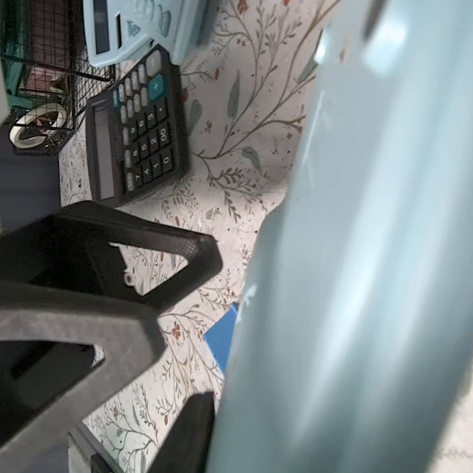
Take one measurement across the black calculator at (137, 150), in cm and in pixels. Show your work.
True span: about 11.8 cm
Edges: (129, 71), (142, 196)
Span in pixels = sqrt((142 - 129)^2 + (196 - 71)^2) = 126 px
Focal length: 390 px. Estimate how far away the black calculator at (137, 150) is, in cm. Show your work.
Distance from the camera = focal length * true span / span in pixels = 390 * 11.8 / 126 = 36.5 cm
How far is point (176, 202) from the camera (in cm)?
36.0
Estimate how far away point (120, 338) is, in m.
0.107
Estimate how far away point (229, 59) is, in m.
0.284
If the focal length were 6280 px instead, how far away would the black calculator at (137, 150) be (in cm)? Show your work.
Distance from the camera = focal length * true span / span in pixels = 6280 * 11.8 / 126 = 588.1 cm
